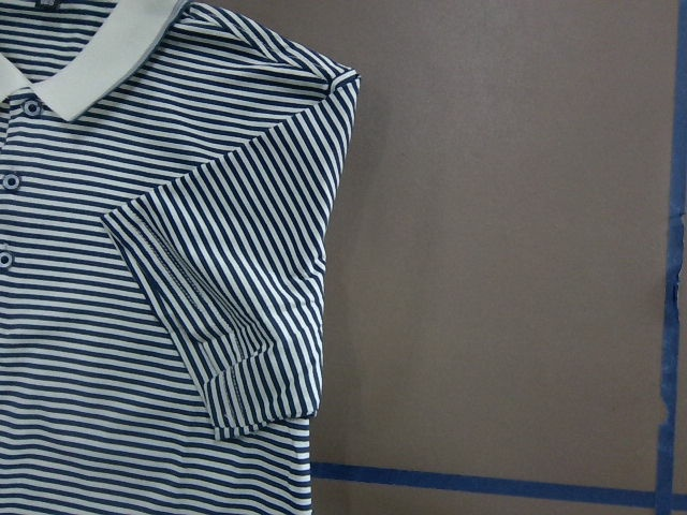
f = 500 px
**Give the depth of the surface at (441, 460) relative to the camera.**
12.0 in

**Range to the surface at (212, 353)?**
12.0 in

**Let me know whether the surface at (310, 60) is farther from the camera than 20 in. Write 1 for yes and 0 for no.**
0

